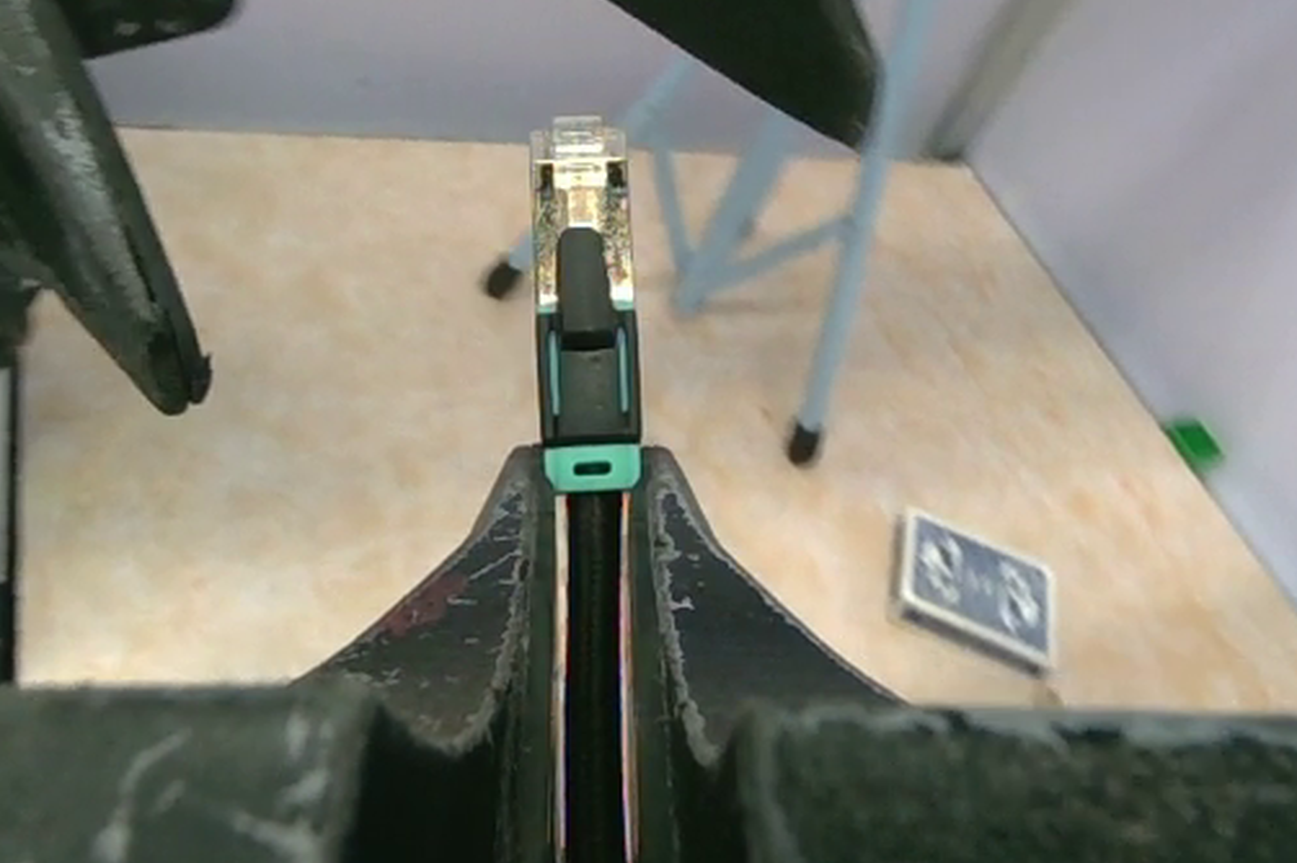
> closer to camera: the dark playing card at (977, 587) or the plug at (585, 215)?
plug
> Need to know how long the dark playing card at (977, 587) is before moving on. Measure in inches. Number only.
3.7
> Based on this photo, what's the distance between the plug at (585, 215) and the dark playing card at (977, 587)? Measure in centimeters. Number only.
53.0
